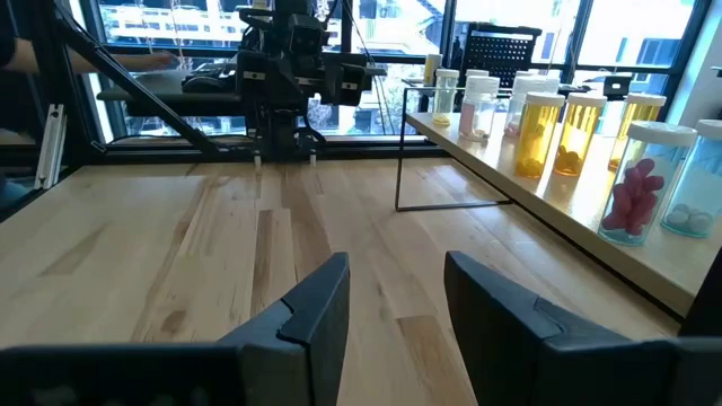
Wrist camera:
end effector approach offset of the white cap at (650, 131)	77 mm
fingers to the yellow medicine bottle at (645, 105) forward along the approach axis	203 mm
gripper lateral delta to the white cap at (650, 131)	123 mm right
wrist-cam end effector alignment to the yellow medicine bottle at (645, 105)	211 mm right, 27 mm up
